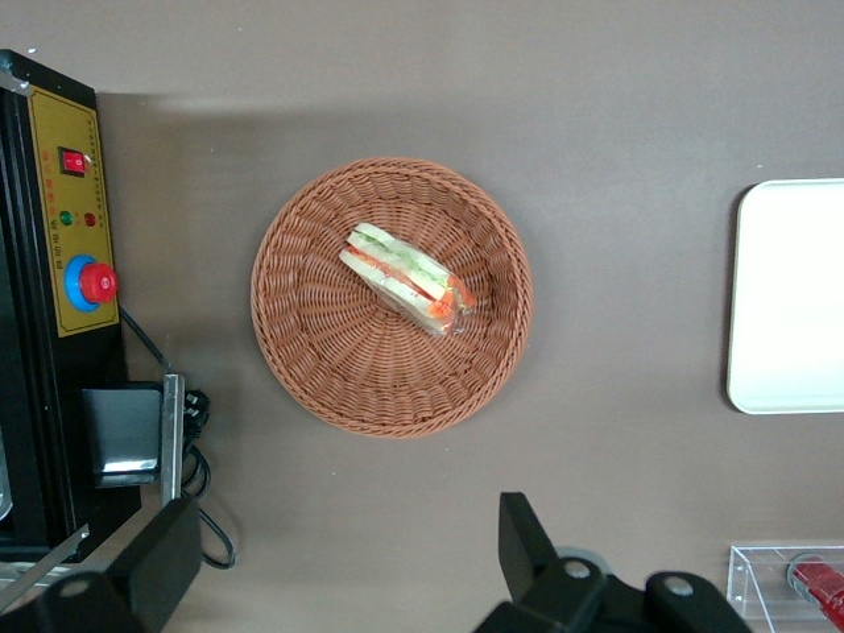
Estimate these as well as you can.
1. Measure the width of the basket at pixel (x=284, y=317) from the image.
approx. 29.3 centimeters
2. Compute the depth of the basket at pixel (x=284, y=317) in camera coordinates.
approx. 56.4 centimeters
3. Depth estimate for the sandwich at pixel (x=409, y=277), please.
approx. 47.1 centimeters
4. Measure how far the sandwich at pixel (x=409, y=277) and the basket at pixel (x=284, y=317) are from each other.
approx. 17.3 centimeters
